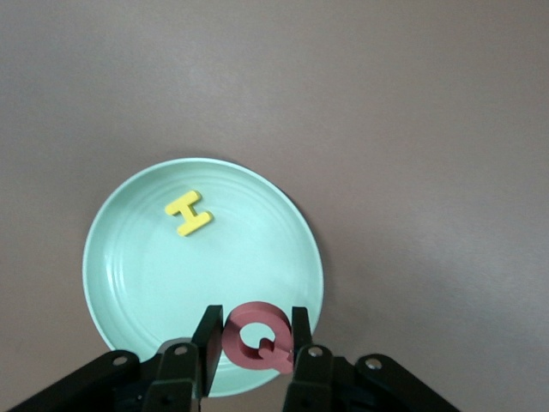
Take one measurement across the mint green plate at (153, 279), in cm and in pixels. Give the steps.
Real span: about 19.3 cm
Edge pixels: (84, 274), (310, 231)
Span in pixels = sqrt((310 - 84)^2 + (274 - 231)^2) = 230 px
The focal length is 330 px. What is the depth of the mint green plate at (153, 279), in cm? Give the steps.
Distance from the camera = focal length * real span / span in pixels = 330 * 19.3 / 230 = 27.7 cm
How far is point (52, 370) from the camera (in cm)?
31.9
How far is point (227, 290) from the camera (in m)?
0.29
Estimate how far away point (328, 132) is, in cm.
27.5
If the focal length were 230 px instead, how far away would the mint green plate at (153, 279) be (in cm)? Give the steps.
Distance from the camera = focal length * real span / span in pixels = 230 * 19.3 / 230 = 19.3 cm
